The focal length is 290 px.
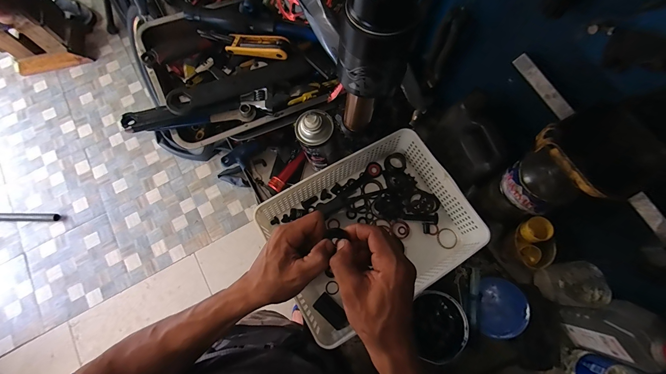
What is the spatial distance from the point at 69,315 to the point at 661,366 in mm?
1960

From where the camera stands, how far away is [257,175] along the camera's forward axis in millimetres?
625

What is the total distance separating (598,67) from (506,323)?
41.6 cm

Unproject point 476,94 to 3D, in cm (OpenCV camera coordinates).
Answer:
(21.6, -13.9, 43.8)

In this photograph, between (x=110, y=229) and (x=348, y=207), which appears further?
(x=110, y=229)

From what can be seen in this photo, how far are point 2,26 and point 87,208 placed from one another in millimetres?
996

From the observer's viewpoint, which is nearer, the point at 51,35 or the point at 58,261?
the point at 58,261

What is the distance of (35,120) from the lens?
1657 millimetres

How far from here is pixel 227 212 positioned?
4.884 feet

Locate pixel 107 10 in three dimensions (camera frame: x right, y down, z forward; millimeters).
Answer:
(-1482, -1162, 1909)

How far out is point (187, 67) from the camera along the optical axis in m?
0.585

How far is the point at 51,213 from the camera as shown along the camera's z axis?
1478 mm

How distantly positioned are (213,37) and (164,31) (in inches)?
4.49

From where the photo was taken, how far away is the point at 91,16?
1.898m

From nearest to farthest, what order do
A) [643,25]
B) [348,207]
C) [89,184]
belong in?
[643,25] → [348,207] → [89,184]

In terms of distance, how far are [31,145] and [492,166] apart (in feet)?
7.381

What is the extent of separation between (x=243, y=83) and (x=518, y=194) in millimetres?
491

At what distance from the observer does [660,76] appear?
0.886ft

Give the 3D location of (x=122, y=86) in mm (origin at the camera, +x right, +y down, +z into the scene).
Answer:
(-1279, -612, 1759)

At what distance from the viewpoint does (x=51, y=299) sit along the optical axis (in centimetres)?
136.1

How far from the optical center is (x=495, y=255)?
57.1 cm

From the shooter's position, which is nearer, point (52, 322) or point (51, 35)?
point (52, 322)

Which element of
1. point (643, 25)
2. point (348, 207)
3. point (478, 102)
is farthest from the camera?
point (348, 207)
